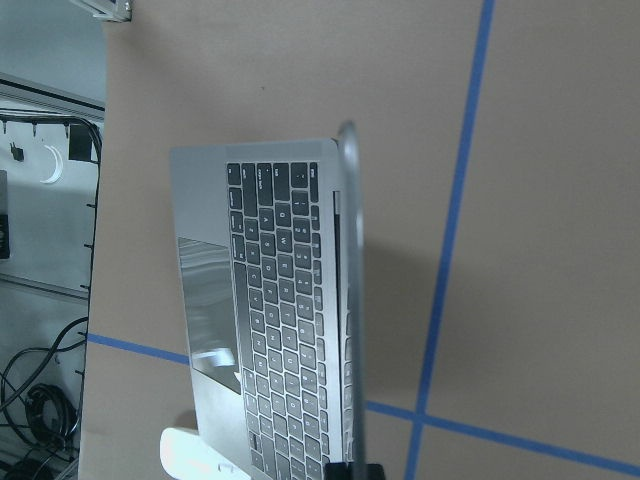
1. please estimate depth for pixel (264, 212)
Depth: 0.335 metres.
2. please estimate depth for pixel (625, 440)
Depth: 0.438 metres.
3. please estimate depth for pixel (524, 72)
Depth: 0.443 metres.
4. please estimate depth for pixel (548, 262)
Depth: 0.446 metres.
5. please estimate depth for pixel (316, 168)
Depth: 0.293 metres.
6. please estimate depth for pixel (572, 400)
Depth: 0.449 metres.
